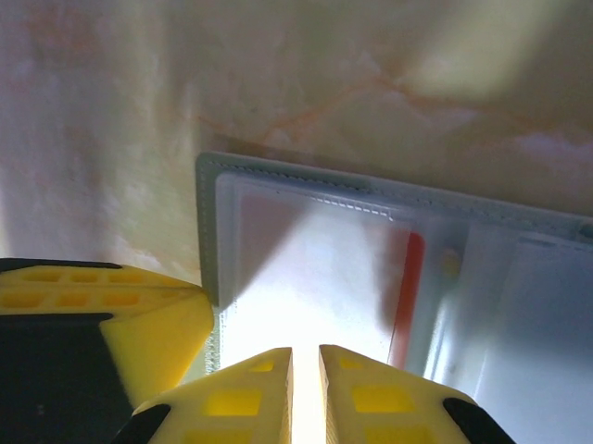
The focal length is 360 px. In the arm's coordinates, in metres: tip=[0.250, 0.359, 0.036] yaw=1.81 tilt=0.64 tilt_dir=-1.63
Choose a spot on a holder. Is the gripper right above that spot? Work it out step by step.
Holder: pixel (306, 185)
Going straight down, the gripper lands at: (332, 339)
Error right in the image: about -0.009 m
Error up in the image: about 0.044 m
Image right, in the arm's axes = (cos(yaw), sin(yaw)) = (cos(1.81), sin(1.81)) = (-0.237, 0.972)
Image up, in the arm's axes = (-sin(yaw), cos(yaw)) = (-0.972, -0.237)
Move = error right * image right + error up * image up = -0.009 * (-0.237, 0.972) + 0.044 * (-0.972, -0.237) = (-0.041, -0.019) m
New position = tip + move = (0.250, 0.359) + (-0.041, -0.019) = (0.209, 0.340) m
Length of the move = sqrt((-0.041)^2 + (-0.019)^2) = 0.045 m
Lined up (within 0.02 m)? 0.045 >= 0.02, so no
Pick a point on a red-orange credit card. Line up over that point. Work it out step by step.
Red-orange credit card: pixel (408, 287)
Going straight down, the gripper lands at: (332, 339)
Error right in the image: about 0.020 m
Error up in the image: about 0.021 m
Image right, in the arm's axes = (cos(yaw), sin(yaw)) = (cos(1.81), sin(1.81)) = (-0.237, 0.972)
Image up, in the arm's axes = (-sin(yaw), cos(yaw)) = (-0.972, -0.237)
Move = error right * image right + error up * image up = 0.020 * (-0.237, 0.972) + 0.021 * (-0.972, -0.237) = (-0.025, 0.014) m
New position = tip + move = (0.250, 0.359) + (-0.025, 0.014) = (0.225, 0.373) m
Length of the move = sqrt((-0.025)^2 + 0.014^2) = 0.029 m
Lined up before the move (within 0.02 m)? 0.029 >= 0.02, so no
